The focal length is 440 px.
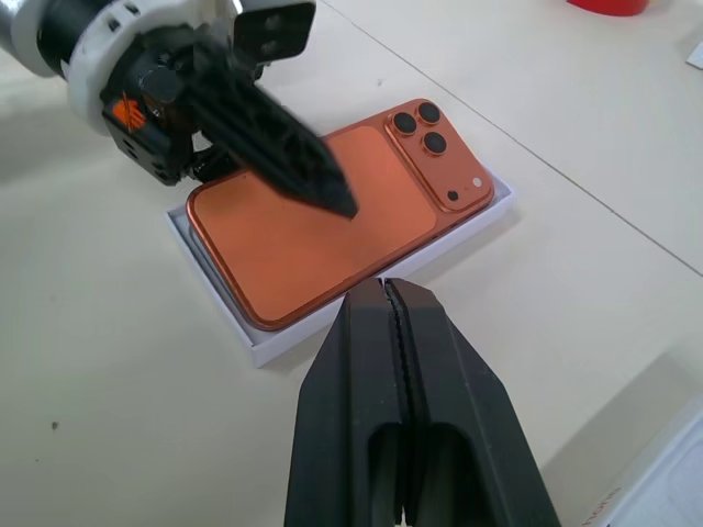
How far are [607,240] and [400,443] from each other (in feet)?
0.819

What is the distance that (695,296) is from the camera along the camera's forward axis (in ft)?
0.785

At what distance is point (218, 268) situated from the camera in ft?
0.631

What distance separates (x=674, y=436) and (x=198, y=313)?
211mm

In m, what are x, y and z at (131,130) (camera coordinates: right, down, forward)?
(-0.082, -0.051, 0.165)

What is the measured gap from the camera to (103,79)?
16.1cm

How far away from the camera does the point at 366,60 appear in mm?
345

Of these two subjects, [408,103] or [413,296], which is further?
[408,103]

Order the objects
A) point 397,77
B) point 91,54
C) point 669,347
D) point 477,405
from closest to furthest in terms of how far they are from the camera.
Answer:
point 477,405, point 91,54, point 669,347, point 397,77

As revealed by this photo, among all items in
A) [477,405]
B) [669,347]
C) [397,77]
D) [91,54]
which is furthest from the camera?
[397,77]

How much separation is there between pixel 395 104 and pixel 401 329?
0.272m

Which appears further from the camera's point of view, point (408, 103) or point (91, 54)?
point (408, 103)

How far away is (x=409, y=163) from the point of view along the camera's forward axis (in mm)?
239

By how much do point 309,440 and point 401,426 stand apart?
1.3 cm

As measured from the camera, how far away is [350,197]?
17.7cm

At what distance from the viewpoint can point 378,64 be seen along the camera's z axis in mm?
345

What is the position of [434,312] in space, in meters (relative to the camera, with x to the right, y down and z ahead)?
(0.016, 0.009, 0.078)

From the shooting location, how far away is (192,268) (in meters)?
0.207

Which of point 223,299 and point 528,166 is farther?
point 528,166

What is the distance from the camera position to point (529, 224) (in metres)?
0.255

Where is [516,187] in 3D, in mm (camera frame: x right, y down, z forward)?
(108, -48, 272)

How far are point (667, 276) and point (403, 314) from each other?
0.242 m

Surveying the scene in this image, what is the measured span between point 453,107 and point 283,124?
7.76 inches
